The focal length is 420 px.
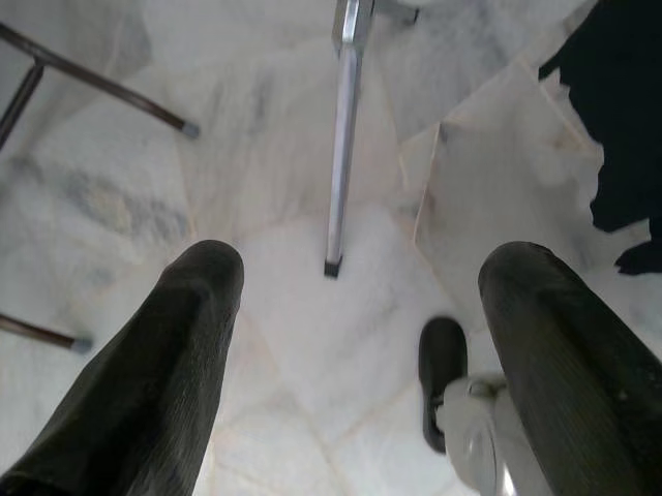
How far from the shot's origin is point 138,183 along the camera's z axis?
0.69 metres

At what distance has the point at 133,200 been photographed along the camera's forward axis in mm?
690

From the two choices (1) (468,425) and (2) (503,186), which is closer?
(1) (468,425)

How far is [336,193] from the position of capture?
1.647ft

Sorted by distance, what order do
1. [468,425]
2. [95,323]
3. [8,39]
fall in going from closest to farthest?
[468,425]
[8,39]
[95,323]

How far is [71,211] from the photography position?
2.292ft

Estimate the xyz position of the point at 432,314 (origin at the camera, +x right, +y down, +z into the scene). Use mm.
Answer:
(153, 95, 621)

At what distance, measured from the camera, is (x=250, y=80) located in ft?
2.29

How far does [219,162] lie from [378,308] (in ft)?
1.16

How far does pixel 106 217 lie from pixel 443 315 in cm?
57.5

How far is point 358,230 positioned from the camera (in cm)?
64.8

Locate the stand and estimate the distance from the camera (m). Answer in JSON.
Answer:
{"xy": [341, 155], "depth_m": 0.446}

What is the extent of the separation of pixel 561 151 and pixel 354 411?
0.51 metres

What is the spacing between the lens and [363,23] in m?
0.34

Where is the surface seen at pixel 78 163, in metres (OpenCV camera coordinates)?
(-0.440, -0.154, 0.709)

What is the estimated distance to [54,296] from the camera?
0.69 meters

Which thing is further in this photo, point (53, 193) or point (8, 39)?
point (53, 193)

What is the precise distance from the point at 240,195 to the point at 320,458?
1.399 feet
